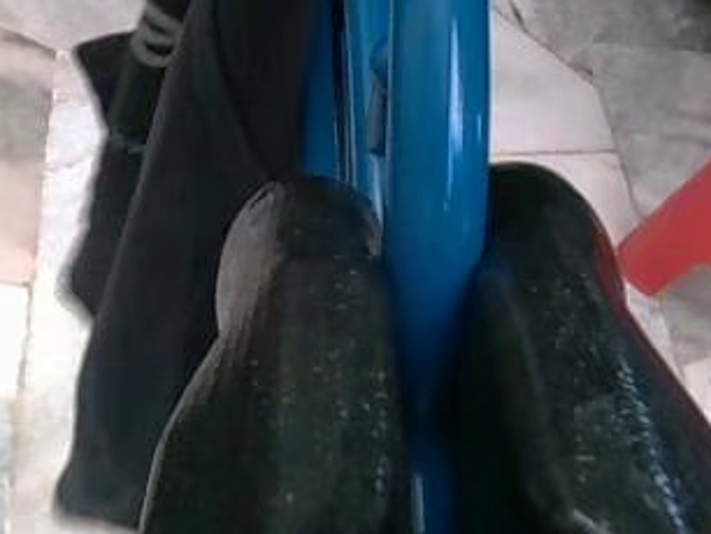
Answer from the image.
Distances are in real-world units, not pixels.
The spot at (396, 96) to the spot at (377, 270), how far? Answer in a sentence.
Going straight from the spot at (396, 96) to the spot at (377, 270) covers 0.6 in.
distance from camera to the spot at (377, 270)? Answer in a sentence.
The spot at (377, 270) appears at a camera distance of 3.0 in.
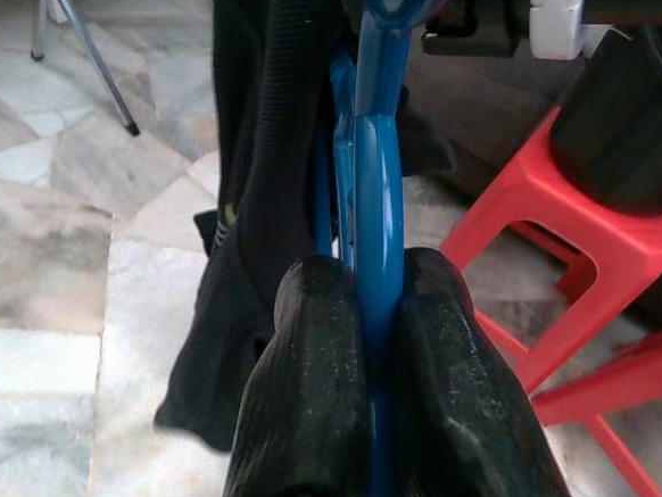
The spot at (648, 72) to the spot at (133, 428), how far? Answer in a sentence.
Going straight from the spot at (648, 72) to the spot at (133, 428) covers 36.9 in.
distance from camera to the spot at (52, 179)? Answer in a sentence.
The spot at (52, 179) appears at a camera distance of 40.5 in.
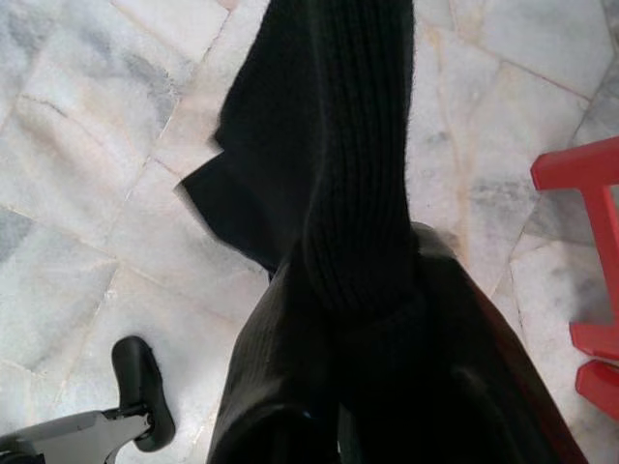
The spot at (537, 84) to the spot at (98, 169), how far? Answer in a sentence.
Going straight from the spot at (537, 84) to the spot at (98, 169) covers 31.7 in.
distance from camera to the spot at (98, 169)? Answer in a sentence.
The spot at (98, 169) appears at a camera distance of 27.6 in.
